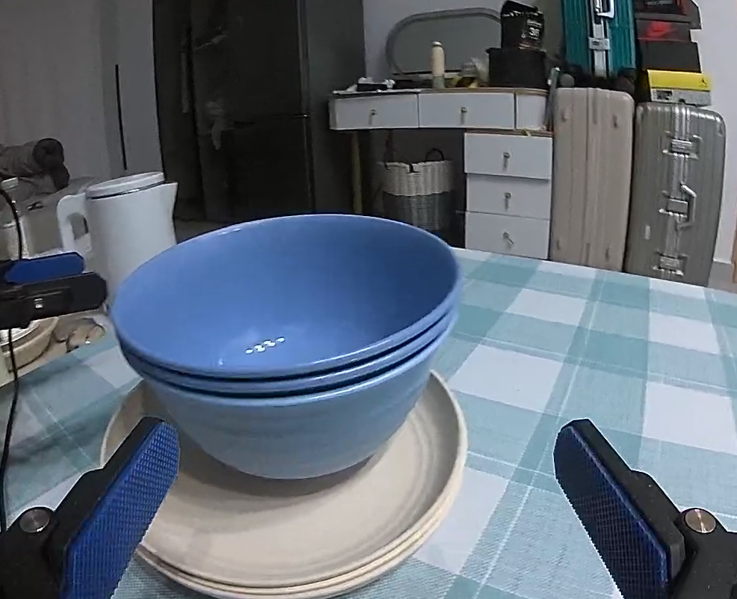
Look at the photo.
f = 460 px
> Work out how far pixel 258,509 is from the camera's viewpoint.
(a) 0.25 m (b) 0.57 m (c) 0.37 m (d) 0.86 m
a
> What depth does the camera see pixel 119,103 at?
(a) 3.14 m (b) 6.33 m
a
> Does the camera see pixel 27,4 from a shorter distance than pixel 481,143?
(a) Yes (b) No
b
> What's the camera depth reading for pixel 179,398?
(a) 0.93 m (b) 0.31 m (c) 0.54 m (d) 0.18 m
d
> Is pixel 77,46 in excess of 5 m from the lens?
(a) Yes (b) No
b
